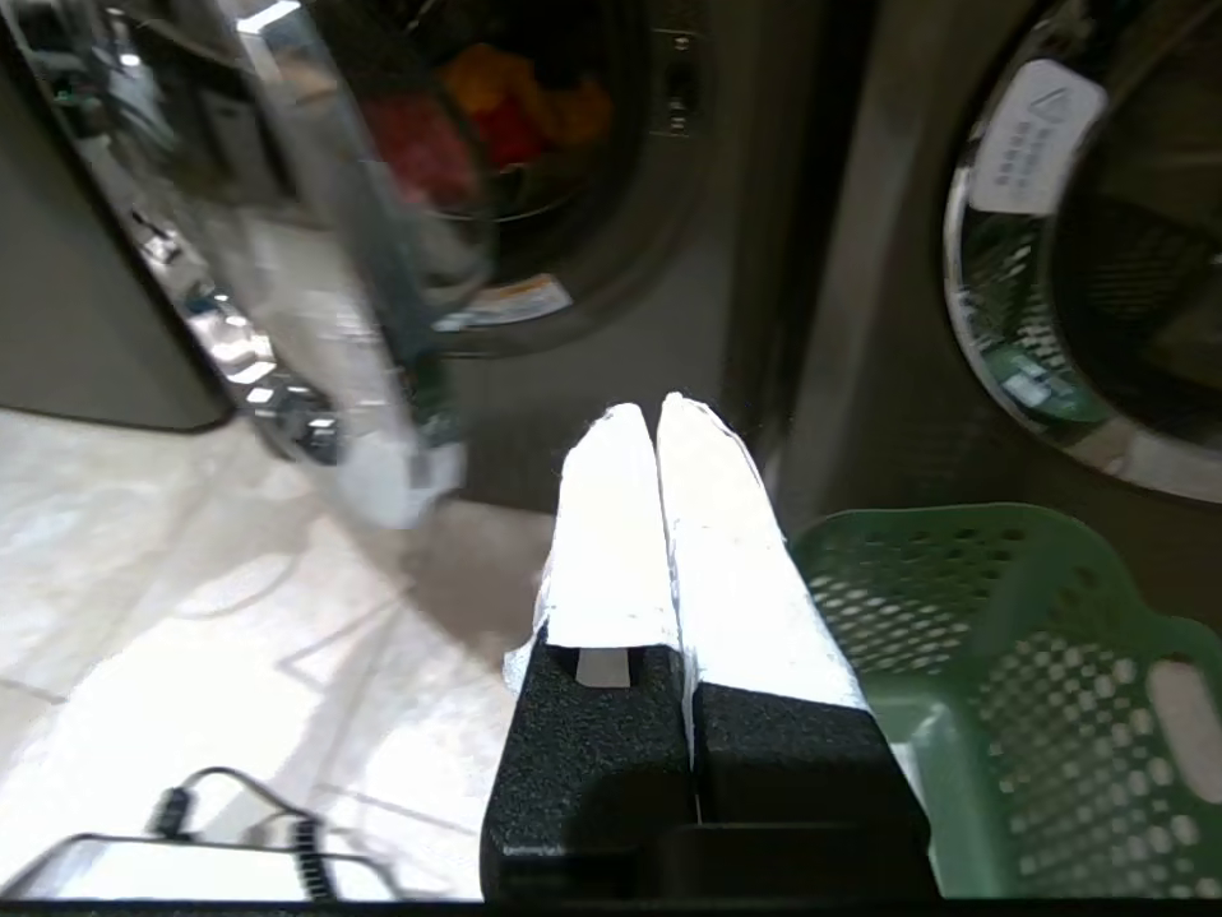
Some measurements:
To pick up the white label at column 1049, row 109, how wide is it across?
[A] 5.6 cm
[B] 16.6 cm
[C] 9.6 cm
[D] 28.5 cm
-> [A]
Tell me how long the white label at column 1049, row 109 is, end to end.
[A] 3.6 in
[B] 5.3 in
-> [A]
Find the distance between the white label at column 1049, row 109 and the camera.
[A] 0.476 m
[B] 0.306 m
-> [A]
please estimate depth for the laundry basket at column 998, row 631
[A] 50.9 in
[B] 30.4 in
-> [B]
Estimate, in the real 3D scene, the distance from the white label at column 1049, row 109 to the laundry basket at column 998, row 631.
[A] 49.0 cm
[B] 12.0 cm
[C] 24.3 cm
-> [A]
